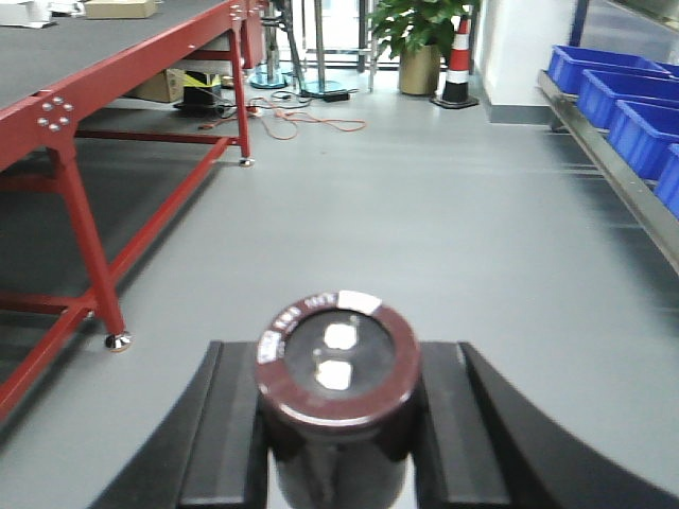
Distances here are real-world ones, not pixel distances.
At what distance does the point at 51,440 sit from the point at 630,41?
3.14 meters

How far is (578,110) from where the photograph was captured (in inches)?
89.85

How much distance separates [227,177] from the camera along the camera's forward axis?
2629 mm

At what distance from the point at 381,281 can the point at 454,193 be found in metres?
0.75

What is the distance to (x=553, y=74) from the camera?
105.87 inches

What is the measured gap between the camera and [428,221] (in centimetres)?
221.7

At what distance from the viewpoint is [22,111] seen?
1170 millimetres

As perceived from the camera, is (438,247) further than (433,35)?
No

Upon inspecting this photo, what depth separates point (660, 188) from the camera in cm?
157.5

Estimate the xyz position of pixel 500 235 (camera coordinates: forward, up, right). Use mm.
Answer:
(2100, 4, 645)

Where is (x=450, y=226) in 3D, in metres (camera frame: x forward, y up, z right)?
(2.171, 0.044, 0.463)

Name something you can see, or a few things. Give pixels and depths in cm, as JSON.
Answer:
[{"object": "dark cylinder", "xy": [337, 366], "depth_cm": 9.7}]

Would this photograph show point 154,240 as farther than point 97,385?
Yes

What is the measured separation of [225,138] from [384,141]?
875 mm

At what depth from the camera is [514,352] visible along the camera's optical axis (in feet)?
5.16

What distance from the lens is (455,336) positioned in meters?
1.63

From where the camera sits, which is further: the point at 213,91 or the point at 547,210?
the point at 213,91

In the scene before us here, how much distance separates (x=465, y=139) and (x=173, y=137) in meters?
1.58
